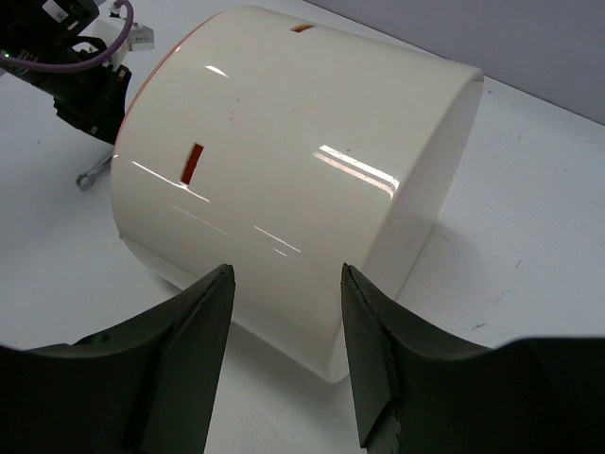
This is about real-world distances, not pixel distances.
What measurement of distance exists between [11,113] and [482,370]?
2.823 ft

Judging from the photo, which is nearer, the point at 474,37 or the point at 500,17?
the point at 500,17

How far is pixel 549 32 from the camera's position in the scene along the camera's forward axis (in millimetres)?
401

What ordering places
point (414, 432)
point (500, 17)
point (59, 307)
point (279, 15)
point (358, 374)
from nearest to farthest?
point (414, 432) → point (358, 374) → point (279, 15) → point (500, 17) → point (59, 307)

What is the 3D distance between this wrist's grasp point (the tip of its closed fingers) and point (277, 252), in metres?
0.039

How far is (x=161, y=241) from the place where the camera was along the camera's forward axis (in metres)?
0.226

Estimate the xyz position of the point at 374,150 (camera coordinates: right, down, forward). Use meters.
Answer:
(0.034, -0.039, 0.176)

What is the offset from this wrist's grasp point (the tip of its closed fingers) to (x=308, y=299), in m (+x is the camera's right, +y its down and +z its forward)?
(0.009, 0.017, 0.037)

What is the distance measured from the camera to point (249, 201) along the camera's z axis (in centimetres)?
19.0

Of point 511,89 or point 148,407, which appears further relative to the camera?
point 511,89

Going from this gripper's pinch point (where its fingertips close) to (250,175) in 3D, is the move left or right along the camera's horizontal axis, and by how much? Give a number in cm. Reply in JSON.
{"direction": "left", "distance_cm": 2.1}

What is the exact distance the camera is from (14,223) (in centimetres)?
53.9

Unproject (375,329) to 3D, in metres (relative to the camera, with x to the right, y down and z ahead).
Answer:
(0.017, 0.022, 0.085)

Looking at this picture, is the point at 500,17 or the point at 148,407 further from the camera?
the point at 500,17

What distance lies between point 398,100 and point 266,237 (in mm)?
96

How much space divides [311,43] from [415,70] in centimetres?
6.2

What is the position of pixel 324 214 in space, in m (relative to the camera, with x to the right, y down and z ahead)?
(0.010, -0.009, 0.177)

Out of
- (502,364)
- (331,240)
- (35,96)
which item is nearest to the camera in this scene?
(502,364)

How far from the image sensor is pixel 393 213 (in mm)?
176

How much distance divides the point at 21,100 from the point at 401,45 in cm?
68.1

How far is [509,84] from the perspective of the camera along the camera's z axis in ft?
1.562

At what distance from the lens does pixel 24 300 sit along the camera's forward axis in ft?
1.552

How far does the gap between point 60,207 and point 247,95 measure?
1.530 feet

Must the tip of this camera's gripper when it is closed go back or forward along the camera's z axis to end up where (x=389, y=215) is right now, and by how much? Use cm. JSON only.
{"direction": "forward", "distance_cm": 2.2}

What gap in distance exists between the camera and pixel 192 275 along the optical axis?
23.0 centimetres

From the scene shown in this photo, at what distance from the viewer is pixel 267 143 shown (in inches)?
7.46

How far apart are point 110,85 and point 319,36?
0.343 metres
